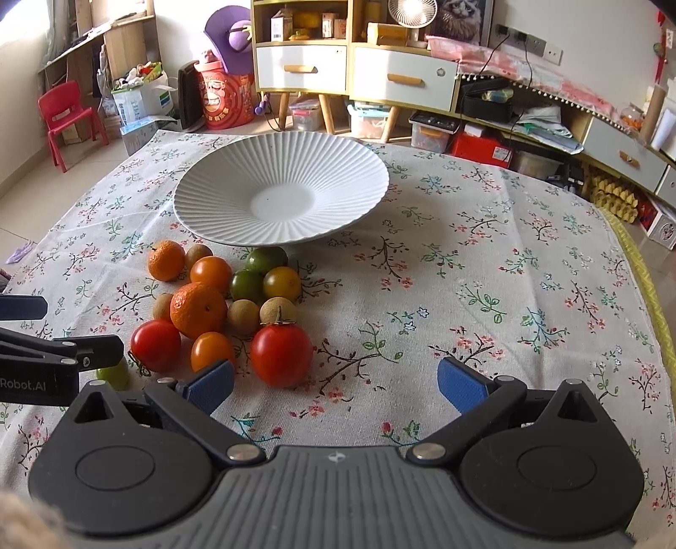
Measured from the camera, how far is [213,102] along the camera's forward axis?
1.155 m

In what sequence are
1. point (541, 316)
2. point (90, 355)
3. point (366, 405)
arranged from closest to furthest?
1. point (90, 355)
2. point (366, 405)
3. point (541, 316)

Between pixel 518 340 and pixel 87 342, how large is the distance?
0.923ft

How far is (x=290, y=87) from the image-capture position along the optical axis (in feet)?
3.382

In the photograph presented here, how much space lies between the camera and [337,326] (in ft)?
0.725

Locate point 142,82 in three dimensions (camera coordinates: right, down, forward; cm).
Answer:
(-92.8, -98.7, 105.6)

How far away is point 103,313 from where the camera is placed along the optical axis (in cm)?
22.8

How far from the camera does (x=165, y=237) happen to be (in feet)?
0.944

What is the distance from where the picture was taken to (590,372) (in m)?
0.183

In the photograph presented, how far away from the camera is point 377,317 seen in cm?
22.7

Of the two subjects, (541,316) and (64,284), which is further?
(64,284)

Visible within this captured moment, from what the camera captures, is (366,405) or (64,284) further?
(64,284)

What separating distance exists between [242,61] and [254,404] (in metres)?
1.362

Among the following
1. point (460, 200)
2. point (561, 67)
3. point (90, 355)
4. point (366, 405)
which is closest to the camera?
point (90, 355)

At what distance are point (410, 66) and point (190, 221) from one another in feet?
3.291

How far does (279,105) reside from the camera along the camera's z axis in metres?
1.171

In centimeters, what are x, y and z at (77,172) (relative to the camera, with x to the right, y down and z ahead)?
(-133.4, -59.1, 113.3)

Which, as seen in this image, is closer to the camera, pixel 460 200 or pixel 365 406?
pixel 365 406

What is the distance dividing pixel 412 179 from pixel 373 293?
0.187 meters

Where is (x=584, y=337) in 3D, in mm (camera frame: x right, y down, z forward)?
(216, 44, 206)

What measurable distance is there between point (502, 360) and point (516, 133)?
106.0cm

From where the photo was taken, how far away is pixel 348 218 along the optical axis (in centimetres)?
24.2

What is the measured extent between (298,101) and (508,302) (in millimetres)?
1237
